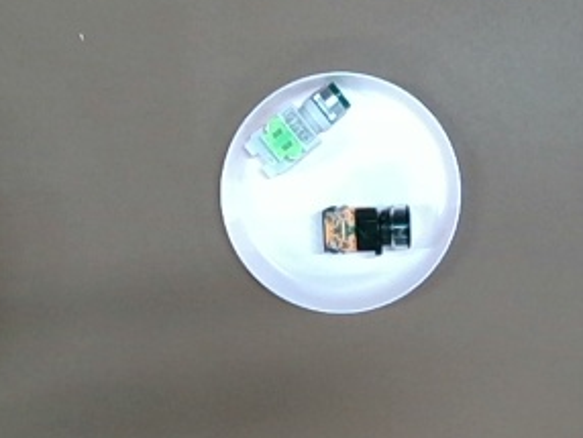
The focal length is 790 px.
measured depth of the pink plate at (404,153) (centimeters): 61.5
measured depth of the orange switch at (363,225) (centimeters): 61.4
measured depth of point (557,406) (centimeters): 61.8
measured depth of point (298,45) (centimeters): 62.0
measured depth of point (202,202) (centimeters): 63.8
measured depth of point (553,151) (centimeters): 60.5
